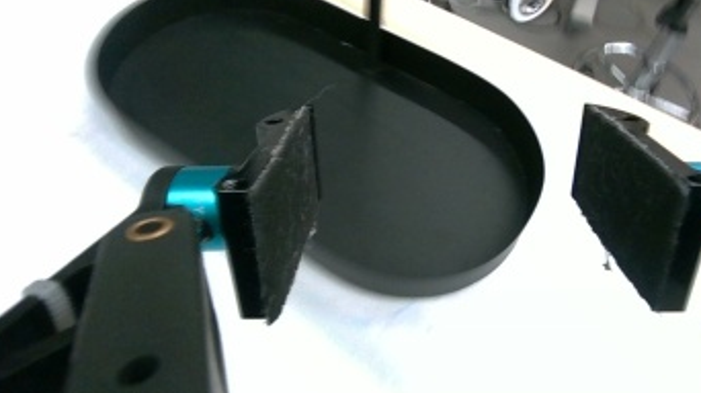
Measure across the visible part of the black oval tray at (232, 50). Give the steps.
True size ≈ 29.7 cm
Opposite edges: (124, 13), (515, 236)
Size in the image = sqrt((515 - 124)^2 + (236 - 13)^2) = 450 px
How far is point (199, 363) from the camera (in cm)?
4.9
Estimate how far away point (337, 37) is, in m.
0.341
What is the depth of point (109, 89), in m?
0.284
